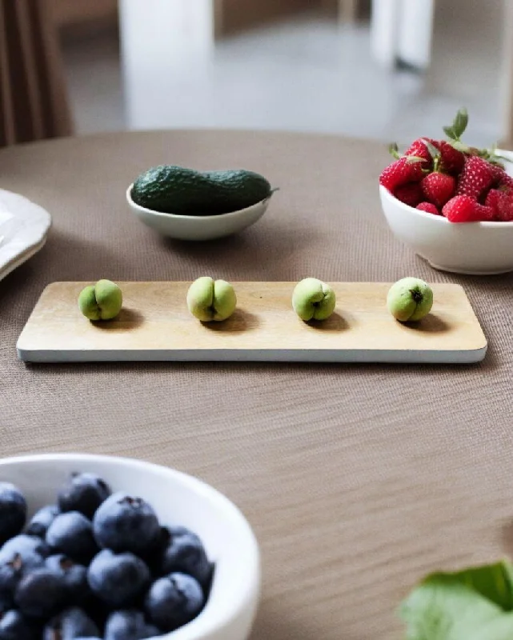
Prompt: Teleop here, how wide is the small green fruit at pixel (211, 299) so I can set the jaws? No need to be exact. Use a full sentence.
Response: Side to side, the width of the small green fruit at pixel (211, 299) is about 0.03 m.

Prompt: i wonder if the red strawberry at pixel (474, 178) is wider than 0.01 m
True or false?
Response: true

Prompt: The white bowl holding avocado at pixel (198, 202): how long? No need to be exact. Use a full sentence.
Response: Measured along its longest side, the white bowl holding avocado at pixel (198, 202) is about 0.11 m.

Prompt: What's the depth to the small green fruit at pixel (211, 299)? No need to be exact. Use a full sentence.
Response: The small green fruit at pixel (211, 299) has a depth from the camera of 0.89 m.

